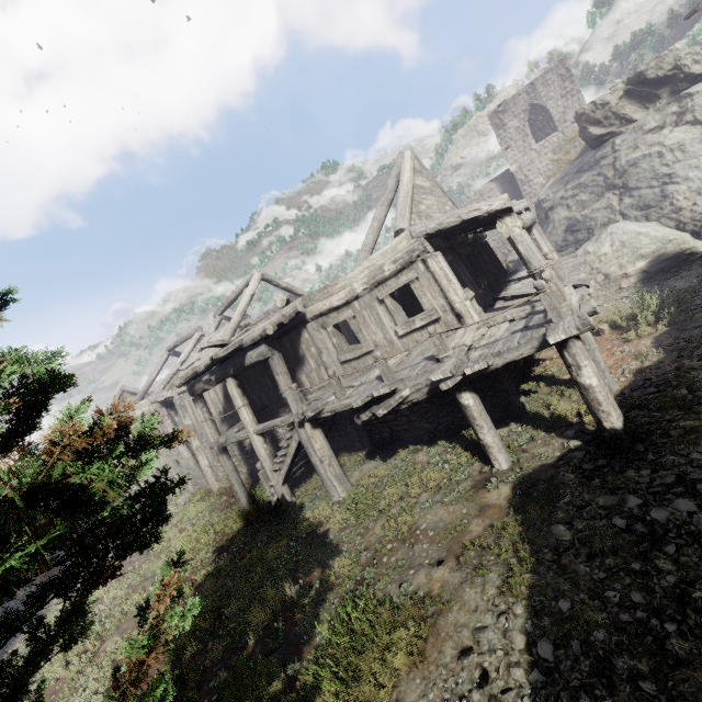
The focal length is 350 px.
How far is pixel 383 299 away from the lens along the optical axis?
10.3m

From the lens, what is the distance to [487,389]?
9.52 metres

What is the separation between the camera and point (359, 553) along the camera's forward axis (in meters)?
7.53

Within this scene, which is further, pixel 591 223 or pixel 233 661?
pixel 591 223

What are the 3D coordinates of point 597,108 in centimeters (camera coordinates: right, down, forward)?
(1078, -1064, 1537)

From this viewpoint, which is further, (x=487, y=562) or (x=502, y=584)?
(x=487, y=562)

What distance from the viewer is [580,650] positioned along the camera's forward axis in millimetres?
3883

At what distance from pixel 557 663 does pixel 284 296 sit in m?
10.2

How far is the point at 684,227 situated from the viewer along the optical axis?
12695 millimetres

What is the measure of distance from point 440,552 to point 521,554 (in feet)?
5.07

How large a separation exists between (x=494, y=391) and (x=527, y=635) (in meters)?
5.91

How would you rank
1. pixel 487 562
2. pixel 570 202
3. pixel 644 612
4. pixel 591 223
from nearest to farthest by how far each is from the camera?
pixel 644 612, pixel 487 562, pixel 591 223, pixel 570 202

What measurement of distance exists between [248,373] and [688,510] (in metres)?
12.9

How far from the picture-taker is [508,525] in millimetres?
6000

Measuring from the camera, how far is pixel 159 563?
13062mm

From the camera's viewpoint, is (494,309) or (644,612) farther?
(494,309)

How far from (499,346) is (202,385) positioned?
9704 millimetres

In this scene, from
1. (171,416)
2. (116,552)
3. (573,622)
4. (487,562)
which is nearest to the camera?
(116,552)

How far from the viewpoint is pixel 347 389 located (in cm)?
961

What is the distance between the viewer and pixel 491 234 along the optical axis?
109 feet

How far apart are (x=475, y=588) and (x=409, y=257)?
740 centimetres

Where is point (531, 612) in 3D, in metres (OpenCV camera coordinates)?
(2.33, 3.37, 4.53)

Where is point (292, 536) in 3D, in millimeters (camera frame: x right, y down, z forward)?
(-1599, 5065, 9562)
